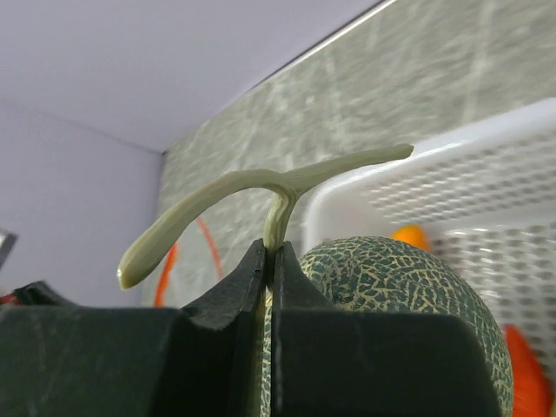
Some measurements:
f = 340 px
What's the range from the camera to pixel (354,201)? About 12.2 inches from the camera.
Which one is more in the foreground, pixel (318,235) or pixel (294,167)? That's pixel (318,235).
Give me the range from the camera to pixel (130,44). It's 22.4 inches away.
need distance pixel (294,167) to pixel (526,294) Estimated: 13.1 inches.
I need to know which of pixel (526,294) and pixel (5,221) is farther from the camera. Pixel (5,221) is farther.
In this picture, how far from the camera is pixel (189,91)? 27.1 inches.
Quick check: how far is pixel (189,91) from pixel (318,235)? approx 20.0 inches
